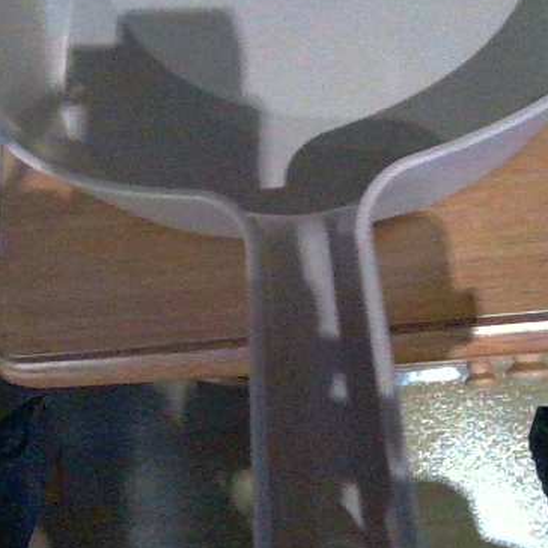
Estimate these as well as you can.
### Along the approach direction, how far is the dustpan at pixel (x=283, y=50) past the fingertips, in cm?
roughly 17.1 centimeters

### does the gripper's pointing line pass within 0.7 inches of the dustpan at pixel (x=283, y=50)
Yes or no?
no

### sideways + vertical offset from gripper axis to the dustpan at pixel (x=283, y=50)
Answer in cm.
right 0.9 centimeters; up 3.6 centimeters

